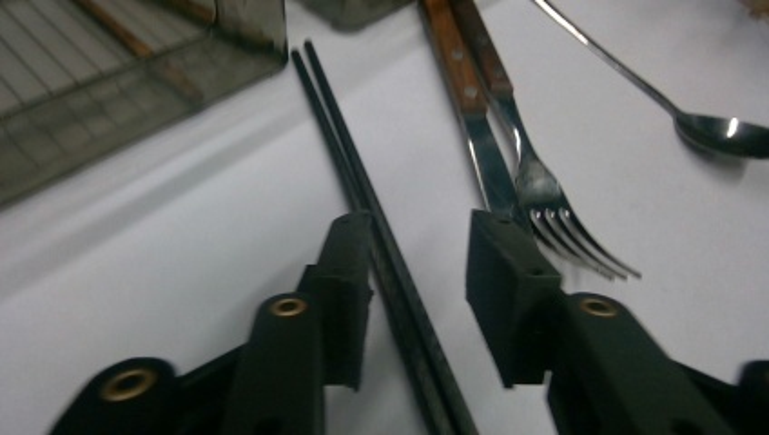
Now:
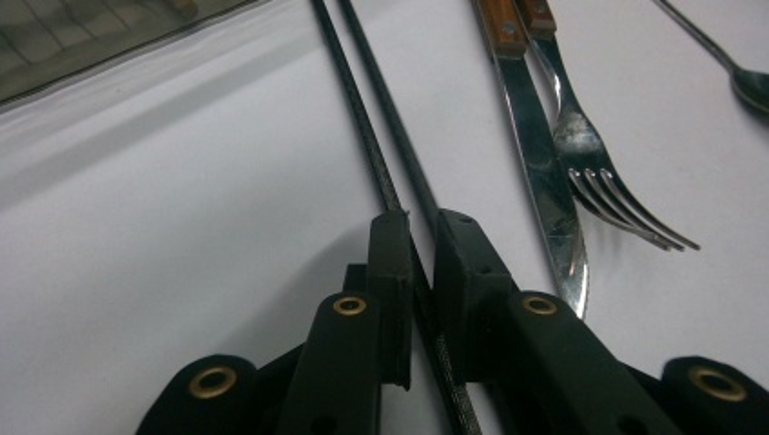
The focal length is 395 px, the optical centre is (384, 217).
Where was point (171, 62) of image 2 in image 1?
[181, 140]
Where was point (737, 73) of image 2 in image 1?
[678, 116]
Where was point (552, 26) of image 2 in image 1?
[509, 87]
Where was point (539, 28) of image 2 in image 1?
[498, 90]
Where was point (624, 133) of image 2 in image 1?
[580, 176]
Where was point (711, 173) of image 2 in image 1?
[661, 207]
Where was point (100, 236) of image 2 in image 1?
[124, 293]
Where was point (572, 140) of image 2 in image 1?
[532, 186]
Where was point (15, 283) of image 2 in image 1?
[53, 338]
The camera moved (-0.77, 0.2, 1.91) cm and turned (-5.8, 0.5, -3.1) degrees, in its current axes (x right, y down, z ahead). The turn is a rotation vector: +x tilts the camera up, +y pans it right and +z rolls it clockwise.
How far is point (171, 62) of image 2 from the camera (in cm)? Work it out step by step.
Match in image 1: (181, 140)
Lens distortion: small
Corrected for the turn = (181, 140) rotated by (5.8, -0.5, 3.1) degrees = (177, 86)
Parallax in y = 86 - 62 = 24 px
Pixels from centre = 86 - 217 = -131 px
Depth = (focal length * move down - pixels from centre * move ahead) / parallax = (395 * 0.2 - (-131) * 1.91) / 24 = (79 - (-250.21)) / 24 = 329.21 / 24 = 13.7 cm
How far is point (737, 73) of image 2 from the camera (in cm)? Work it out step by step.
Match in image 1: (678, 116)
Lens distortion: small
Corrected for the turn = (678, 116) rotated by (5.8, -0.5, 3.1) degrees = (687, 90)
Parallax in x = 687 - 737 = -50 px
Pixels from centre = 687 - 384 = 303 px
Depth = (focal length * move right - pixels from centre * move ahead) / parallax = (395 * (-0.77) - 303 * 1.91) / (-50) = (-304.15 - 578.73) / (-50) = -882.88 / (-50) = 17.7 cm
